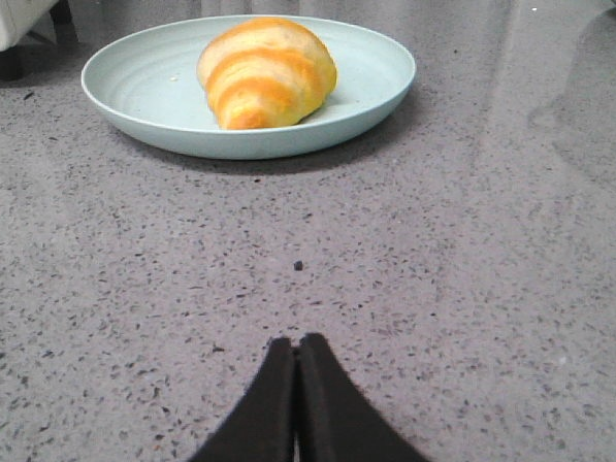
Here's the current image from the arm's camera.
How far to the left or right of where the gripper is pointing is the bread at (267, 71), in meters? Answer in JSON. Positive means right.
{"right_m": -0.016}
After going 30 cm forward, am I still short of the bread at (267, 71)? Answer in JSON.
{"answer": false}
